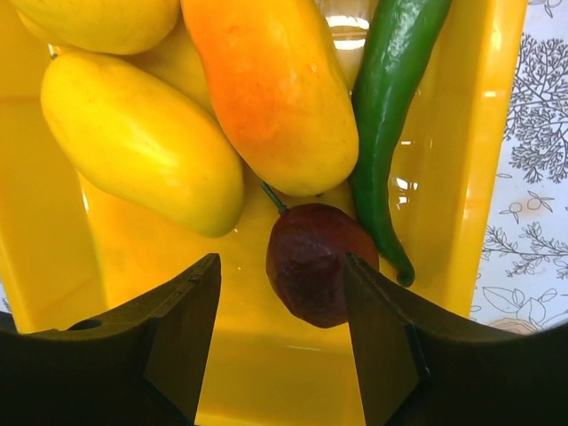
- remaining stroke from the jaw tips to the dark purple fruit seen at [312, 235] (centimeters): 2
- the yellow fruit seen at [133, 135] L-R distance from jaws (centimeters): 7 to the left
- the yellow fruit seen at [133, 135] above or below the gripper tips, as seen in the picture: above
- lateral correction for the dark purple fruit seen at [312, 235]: right
